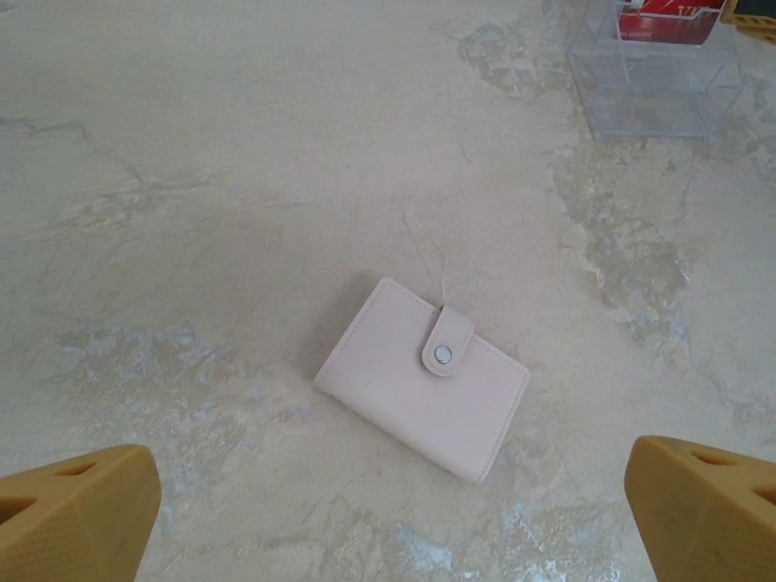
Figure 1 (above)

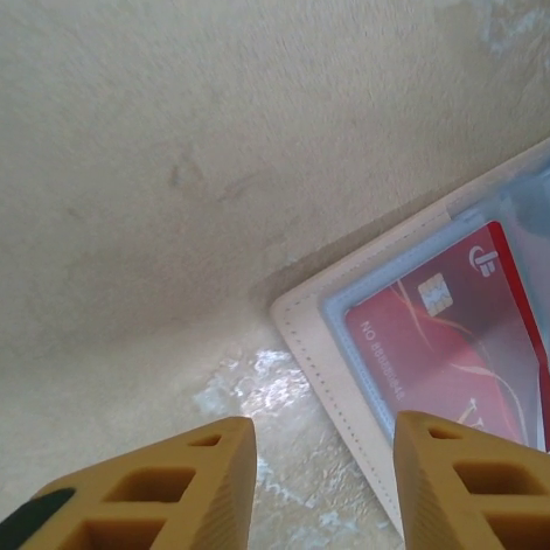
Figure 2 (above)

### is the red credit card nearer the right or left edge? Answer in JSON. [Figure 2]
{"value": "right"}

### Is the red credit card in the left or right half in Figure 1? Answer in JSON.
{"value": "right"}

